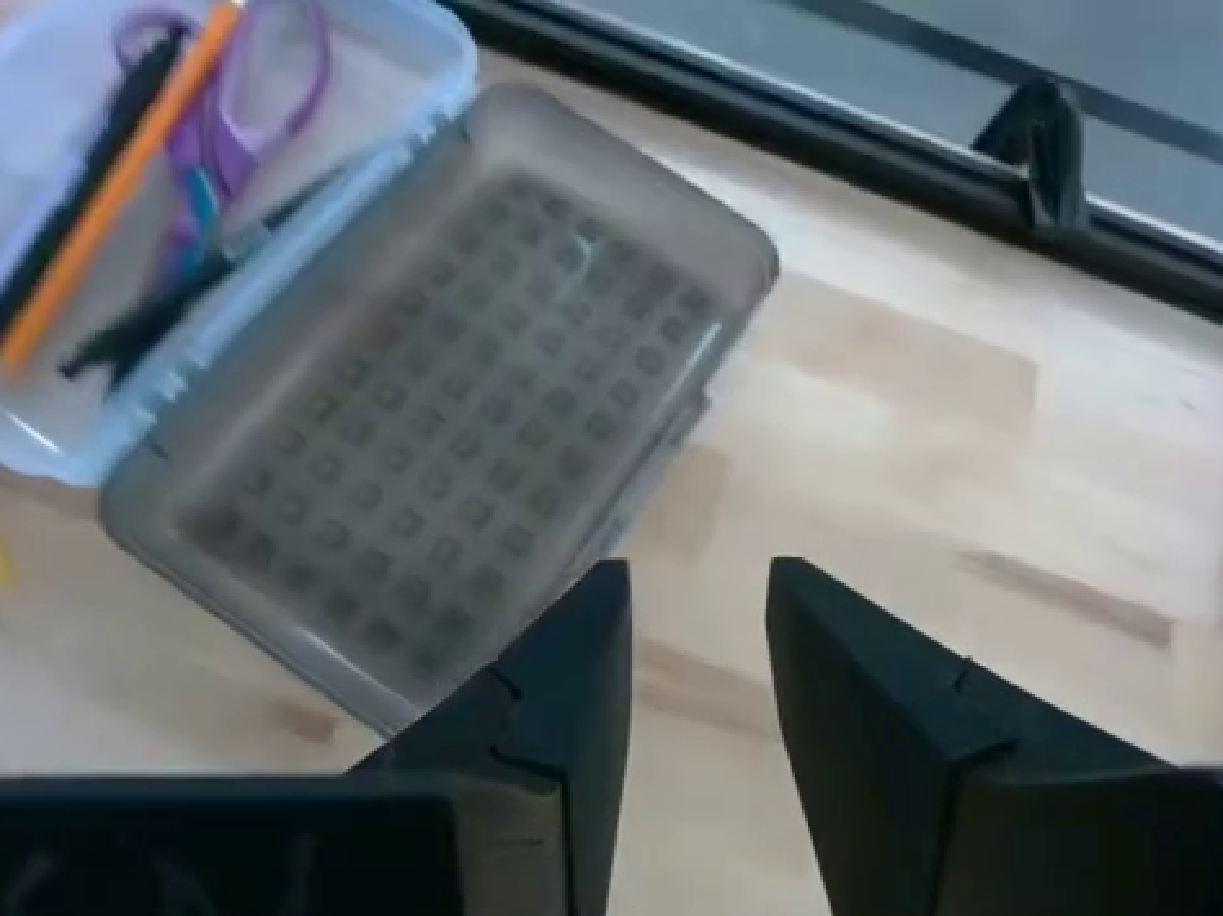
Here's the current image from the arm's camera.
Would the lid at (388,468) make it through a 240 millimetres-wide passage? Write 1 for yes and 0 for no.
1
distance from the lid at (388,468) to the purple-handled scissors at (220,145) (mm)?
Looks like 144 millimetres.
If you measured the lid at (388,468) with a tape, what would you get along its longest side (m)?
Around 0.236 metres, longest side.
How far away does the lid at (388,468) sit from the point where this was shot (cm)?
Close to 29.4 centimetres.
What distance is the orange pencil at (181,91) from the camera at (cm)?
About 30.9 centimetres.
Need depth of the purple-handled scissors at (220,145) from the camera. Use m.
Its depth is about 0.316 metres.
